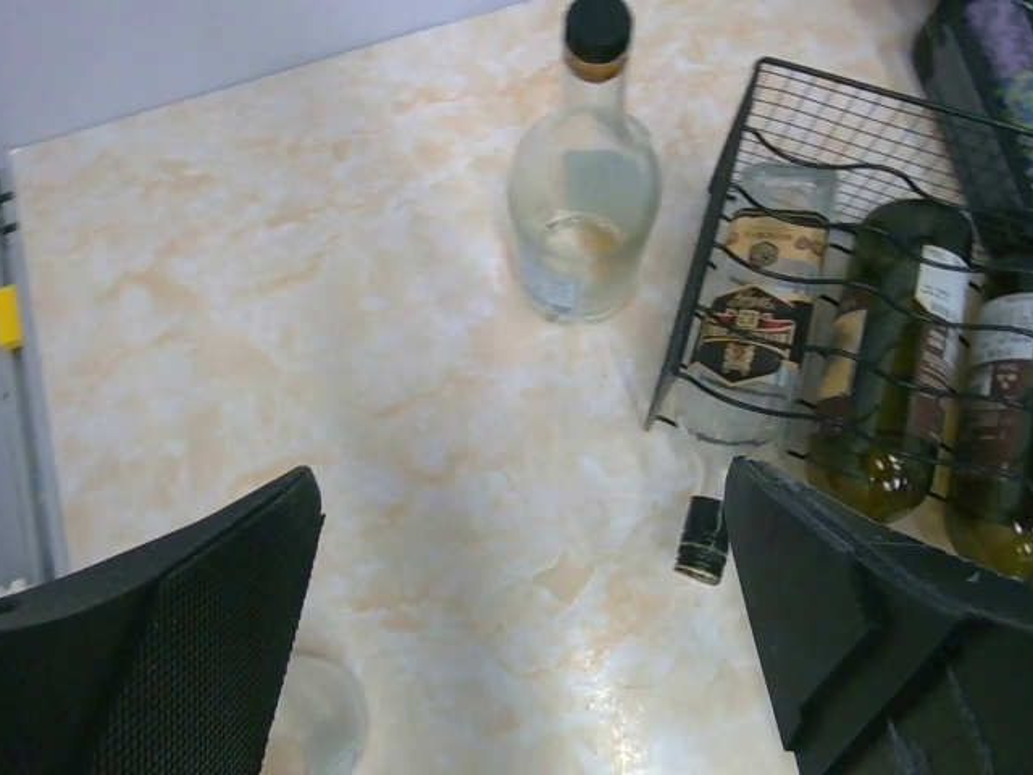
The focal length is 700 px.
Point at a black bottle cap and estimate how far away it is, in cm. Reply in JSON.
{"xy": [704, 538], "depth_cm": 41.3}
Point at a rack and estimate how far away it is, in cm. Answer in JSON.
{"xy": [696, 304], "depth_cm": 38.4}
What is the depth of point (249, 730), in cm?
10.8
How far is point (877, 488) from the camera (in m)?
0.412
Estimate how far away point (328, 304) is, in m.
0.527
